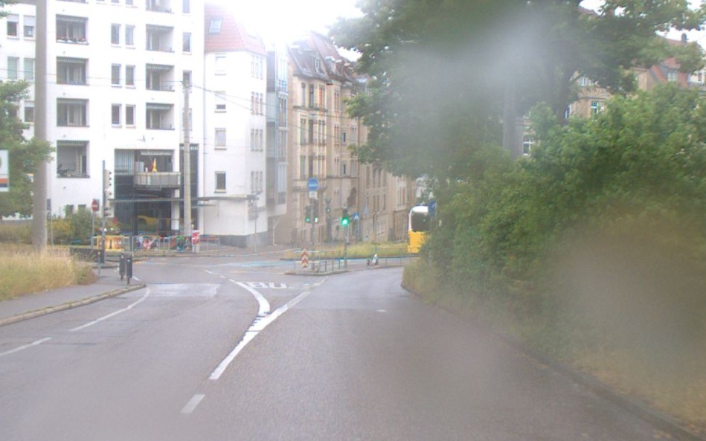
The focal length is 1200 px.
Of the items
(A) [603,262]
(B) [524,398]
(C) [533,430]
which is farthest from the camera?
(A) [603,262]

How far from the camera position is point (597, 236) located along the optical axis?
48.3ft

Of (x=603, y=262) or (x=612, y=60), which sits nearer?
(x=603, y=262)

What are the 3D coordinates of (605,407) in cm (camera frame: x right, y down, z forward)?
(250, 176, 1182)

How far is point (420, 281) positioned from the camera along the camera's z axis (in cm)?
3906

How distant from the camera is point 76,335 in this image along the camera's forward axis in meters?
21.2

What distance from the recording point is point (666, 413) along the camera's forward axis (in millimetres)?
10718

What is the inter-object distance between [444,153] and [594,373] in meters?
28.1

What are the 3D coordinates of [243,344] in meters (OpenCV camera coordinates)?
(-1.73, 1.88, 18.99)

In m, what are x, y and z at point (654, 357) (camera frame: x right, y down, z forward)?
(2.96, 1.28, 11.78)

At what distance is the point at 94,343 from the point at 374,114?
22146mm

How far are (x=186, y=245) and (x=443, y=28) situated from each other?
181 ft

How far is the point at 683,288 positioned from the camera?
14.2 m

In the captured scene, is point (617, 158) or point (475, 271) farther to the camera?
point (475, 271)

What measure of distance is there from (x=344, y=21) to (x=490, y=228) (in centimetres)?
1000

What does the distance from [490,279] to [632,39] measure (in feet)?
18.2

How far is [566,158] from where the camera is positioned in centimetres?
1535

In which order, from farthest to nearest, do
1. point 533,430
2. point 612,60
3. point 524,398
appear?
1. point 612,60
2. point 524,398
3. point 533,430

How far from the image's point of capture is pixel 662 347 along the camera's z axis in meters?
12.1

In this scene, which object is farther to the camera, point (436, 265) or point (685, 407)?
point (436, 265)

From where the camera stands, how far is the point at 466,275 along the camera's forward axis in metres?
28.2

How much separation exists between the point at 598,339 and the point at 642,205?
5.39 ft

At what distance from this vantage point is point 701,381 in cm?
1065
